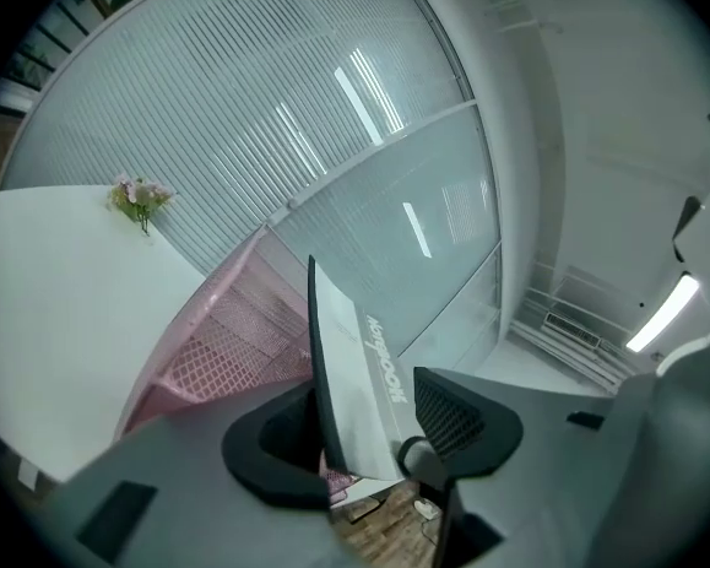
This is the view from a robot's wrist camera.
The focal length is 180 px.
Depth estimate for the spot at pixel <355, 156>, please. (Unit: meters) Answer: about 0.575 meters
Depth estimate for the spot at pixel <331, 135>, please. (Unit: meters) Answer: about 0.514 meters
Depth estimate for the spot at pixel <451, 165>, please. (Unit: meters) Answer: about 0.754 meters
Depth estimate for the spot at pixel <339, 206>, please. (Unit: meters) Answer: about 0.635 meters
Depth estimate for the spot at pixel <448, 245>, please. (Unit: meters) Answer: about 0.948 meters
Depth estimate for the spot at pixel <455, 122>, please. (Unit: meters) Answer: about 0.661 meters
